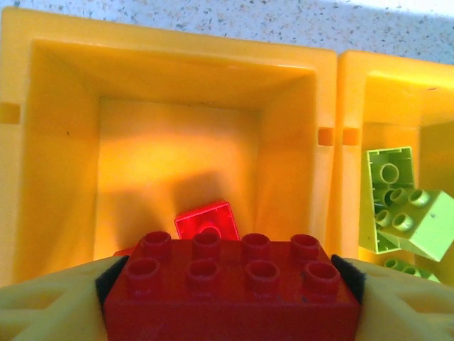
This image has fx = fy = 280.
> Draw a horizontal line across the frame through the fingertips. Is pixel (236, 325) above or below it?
Below
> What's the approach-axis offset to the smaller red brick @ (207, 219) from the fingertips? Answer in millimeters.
62 millimeters
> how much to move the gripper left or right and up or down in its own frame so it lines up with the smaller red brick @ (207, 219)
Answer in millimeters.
Left: 14 millimeters and down: 26 millimeters
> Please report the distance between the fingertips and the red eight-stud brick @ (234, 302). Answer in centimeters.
2.6 centimeters
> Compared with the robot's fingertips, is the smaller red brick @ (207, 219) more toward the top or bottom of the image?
Top
